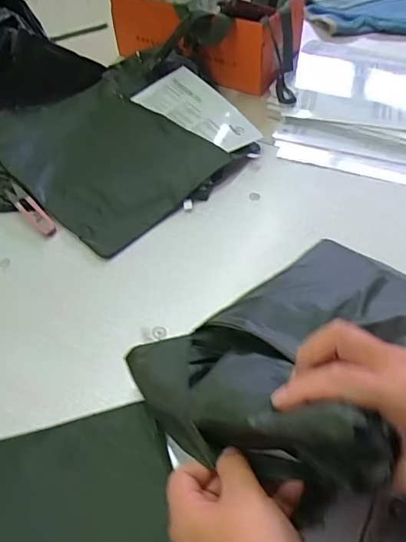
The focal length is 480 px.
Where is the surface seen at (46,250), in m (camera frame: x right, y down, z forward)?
(-0.192, -0.025, 0.591)

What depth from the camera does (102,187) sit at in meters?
0.654

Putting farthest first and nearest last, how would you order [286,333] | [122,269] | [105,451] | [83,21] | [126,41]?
[83,21] > [126,41] > [122,269] > [105,451] > [286,333]

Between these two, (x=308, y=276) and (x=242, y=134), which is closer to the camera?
(x=308, y=276)

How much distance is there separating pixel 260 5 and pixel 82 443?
633 millimetres

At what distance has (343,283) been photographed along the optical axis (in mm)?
443

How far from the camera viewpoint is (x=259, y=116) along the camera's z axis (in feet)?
2.514

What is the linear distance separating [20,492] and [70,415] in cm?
7.5

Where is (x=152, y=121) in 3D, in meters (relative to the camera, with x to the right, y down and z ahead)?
(-0.075, -0.221, 0.716)

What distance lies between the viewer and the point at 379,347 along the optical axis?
0.997 ft

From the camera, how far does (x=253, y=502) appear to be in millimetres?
266

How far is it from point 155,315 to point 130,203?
0.586 feet

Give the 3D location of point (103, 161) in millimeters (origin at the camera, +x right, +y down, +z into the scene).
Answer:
(-140, -154, 683)

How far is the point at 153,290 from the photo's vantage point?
1.813 feet

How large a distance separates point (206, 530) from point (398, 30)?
1.011 m

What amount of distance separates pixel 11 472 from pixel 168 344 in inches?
6.84

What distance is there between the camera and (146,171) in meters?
0.657

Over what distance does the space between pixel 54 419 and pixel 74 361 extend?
66mm

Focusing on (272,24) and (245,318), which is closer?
(245,318)

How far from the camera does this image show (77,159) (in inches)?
26.78

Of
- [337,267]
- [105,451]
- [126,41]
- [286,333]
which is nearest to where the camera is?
[286,333]

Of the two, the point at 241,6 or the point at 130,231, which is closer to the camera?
the point at 130,231

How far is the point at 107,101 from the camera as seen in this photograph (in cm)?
76.3
